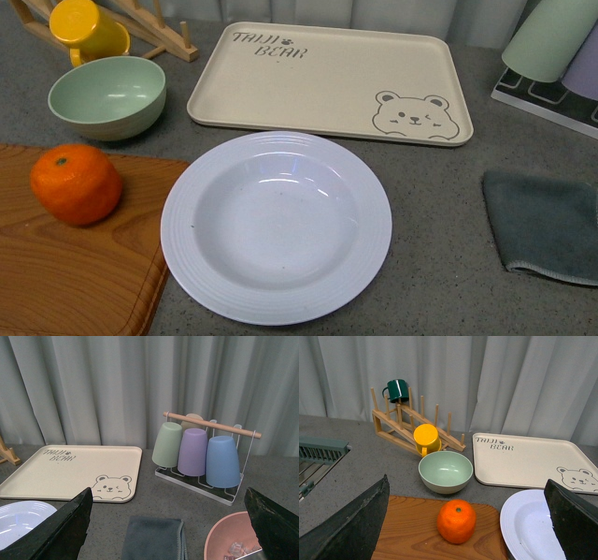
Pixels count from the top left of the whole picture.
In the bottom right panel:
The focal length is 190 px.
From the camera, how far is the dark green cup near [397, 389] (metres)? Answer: That's 0.667 metres.
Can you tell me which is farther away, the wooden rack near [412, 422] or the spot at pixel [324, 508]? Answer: The wooden rack near [412, 422] is further away.
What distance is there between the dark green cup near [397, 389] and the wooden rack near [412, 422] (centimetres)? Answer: I get 18.9 centimetres.
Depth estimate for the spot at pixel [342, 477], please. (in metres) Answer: I'd estimate 0.500 metres.
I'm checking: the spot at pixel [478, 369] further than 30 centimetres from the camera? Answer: Yes
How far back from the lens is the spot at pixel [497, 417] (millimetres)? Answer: The depth is 717 millimetres.
